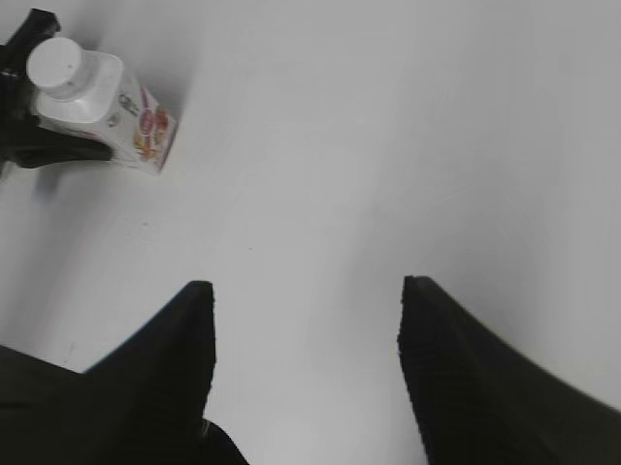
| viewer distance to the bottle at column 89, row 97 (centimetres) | 33 |
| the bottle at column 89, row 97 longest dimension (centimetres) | 12 |
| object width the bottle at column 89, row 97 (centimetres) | 6 |
